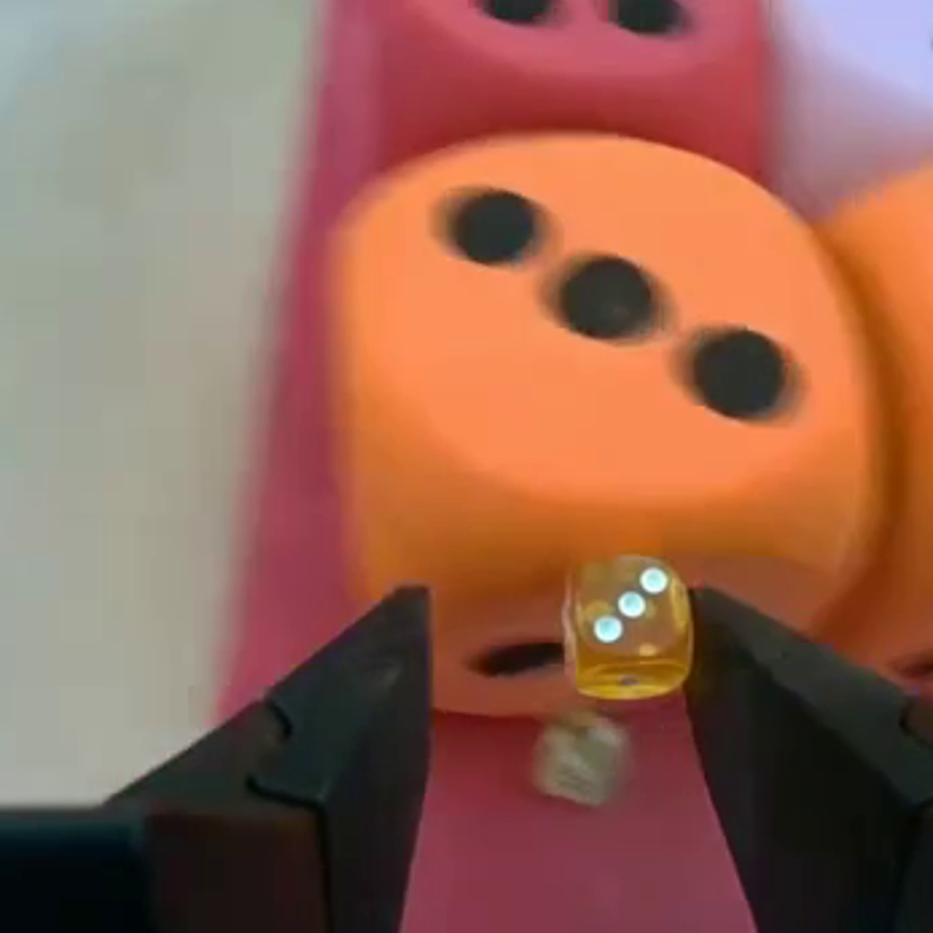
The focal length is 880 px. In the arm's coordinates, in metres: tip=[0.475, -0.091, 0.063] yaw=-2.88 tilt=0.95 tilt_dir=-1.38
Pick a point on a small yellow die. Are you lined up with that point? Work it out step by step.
Small yellow die: at (625, 630)
Where the gripper would land if lowered straight down: (568, 628)
Gap right in the picture ≈ 0.005 m
Gap up in the picture ≈ -0.003 m
Picture right, in the arm's axes = (cos(yaw), sin(yaw)) = (cos(-2.88), sin(-2.88)) = (-0.966, -0.259)
Picture up, in the arm's axes = (-sin(yaw), cos(yaw)) = (0.259, -0.966)
Move = gap right · picture right + gap up · picture up = 0.005 · (-0.966, -0.259) + (-0.003) · (0.259, -0.966) = (-0.006, 0.002) m
New position = tip + move = (0.475, -0.091) + (-0.006, 0.002) = (0.469, -0.089) m
Length of the move = √((-0.006)² + 0.002²) = 0.006 m
Lined up (within 0.02 m)? 0.006 < 0.02, so yes
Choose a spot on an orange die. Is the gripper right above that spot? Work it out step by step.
Orange die: at (571, 401)
Where the gripper would land if lowered straight down: (568, 628)
Gap right in the picture ≈ 0.000 m
Gap up in the picture ≈ 0.028 m
Picture right, in the arm's axes = (cos(yaw), sin(yaw)) = (cos(-2.88), sin(-2.88)) = (-0.966, -0.259)
Picture up, in the arm's axes = (-sin(yaw), cos(yaw)) = (0.259, -0.966)
Move = gap right · picture right + gap up · picture up = 0.000 · (-0.966, -0.259) + 0.028 · (0.259, -0.966) = (0.007, -0.027) m
New position = tip + move = (0.475, -0.091) + (0.007, -0.027) = (0.482, -0.118) m
Length of the move = √(0.007² + (-0.027)²) = 0.028 m
Lined up (within 0.02 m)? 0.028 ≥ 0.02, so no
